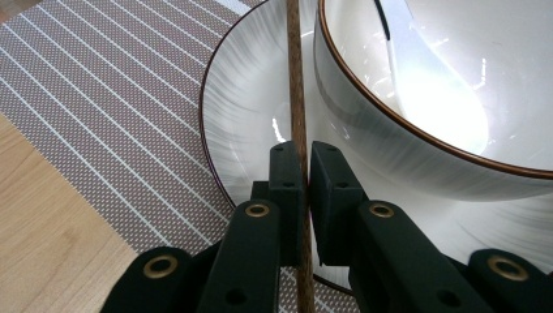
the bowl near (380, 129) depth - 0.083 meters
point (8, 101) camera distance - 0.168 meters
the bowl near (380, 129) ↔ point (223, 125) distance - 0.078 meters
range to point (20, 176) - 0.147 meters
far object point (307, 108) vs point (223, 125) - Point (307, 108)
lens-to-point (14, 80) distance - 0.175 meters
